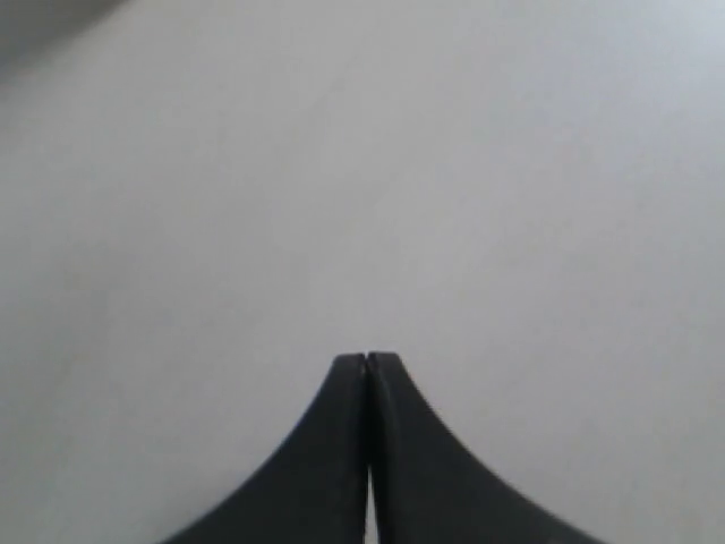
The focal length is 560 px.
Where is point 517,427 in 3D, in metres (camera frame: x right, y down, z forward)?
(0.041, 0.047, 0.147)

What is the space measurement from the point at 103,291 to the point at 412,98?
10.7 cm

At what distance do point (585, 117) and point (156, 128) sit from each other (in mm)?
129

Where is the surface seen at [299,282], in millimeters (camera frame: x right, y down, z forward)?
(-17, 10, 158)

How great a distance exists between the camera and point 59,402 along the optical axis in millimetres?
152

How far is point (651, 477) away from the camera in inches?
5.63

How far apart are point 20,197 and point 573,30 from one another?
17.5 cm

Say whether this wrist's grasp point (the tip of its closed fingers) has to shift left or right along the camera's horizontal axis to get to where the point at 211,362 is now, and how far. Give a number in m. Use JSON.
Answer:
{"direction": "left", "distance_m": 0.043}

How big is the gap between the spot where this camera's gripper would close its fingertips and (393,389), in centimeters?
2.3

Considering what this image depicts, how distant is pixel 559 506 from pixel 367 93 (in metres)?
0.126

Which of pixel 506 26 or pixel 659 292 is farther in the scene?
pixel 506 26

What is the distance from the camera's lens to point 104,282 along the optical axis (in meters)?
0.160

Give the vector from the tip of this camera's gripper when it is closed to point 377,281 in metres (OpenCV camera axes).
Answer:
(0.003, -0.022, 0.038)

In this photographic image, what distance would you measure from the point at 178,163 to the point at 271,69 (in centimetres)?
4.1

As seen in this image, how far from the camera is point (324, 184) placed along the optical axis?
0.542 feet

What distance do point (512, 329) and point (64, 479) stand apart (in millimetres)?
126

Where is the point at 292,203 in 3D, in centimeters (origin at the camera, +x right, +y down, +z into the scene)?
(-2.0, -1.3, 16.4)

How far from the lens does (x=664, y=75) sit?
0.560ft

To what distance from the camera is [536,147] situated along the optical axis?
0.166m

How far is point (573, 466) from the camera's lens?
0.144m

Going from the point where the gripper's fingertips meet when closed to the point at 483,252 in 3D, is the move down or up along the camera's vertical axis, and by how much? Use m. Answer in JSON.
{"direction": "up", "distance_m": 0.030}

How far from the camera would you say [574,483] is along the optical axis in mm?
143

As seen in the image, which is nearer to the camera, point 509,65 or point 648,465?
point 648,465

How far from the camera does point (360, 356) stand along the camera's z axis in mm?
115

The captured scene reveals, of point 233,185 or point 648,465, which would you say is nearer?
point 648,465
